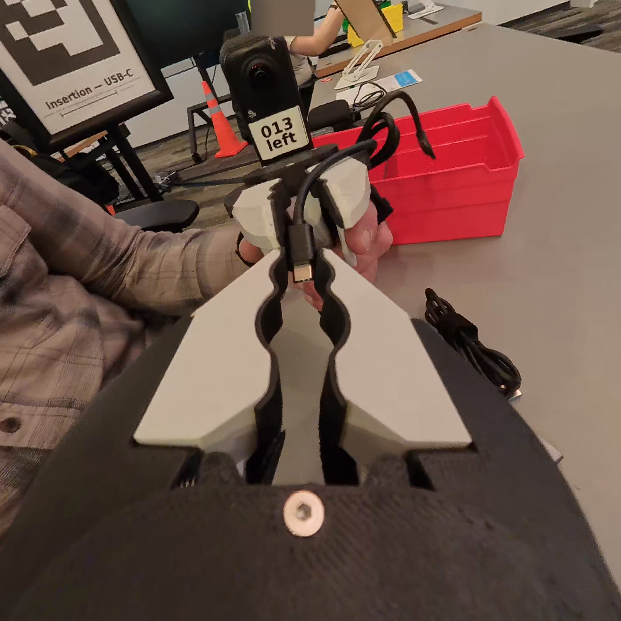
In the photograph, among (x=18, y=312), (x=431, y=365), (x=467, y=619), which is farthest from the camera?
(x=18, y=312)

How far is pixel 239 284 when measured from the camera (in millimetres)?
107

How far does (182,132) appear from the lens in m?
4.72

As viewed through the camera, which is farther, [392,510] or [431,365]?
[431,365]

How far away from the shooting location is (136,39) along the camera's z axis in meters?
0.54

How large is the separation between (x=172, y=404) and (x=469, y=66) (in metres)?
1.28

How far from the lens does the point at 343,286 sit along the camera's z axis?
0.354ft

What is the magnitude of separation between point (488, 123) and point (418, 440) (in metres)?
0.56

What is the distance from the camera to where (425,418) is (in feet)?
0.23

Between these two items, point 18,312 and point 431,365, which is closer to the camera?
point 431,365

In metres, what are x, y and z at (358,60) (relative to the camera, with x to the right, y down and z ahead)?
(0.206, -1.096, 1.375)

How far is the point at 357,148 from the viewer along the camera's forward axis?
0.19 meters

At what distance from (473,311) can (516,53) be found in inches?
40.53

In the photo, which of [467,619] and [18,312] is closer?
[467,619]

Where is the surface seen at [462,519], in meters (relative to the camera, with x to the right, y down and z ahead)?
(0.022, 0.031, 0.053)

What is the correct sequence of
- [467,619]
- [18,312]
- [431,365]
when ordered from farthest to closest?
[18,312] → [431,365] → [467,619]

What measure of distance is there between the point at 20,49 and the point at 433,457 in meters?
0.75

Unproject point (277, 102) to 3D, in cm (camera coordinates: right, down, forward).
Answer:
(-2.3, -14.7, 22.2)

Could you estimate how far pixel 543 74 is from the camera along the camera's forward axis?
0.75 m

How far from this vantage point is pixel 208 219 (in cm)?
243.5

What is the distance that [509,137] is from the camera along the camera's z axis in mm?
375

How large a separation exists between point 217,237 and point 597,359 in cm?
37.1

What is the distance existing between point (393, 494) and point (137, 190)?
12.228 ft
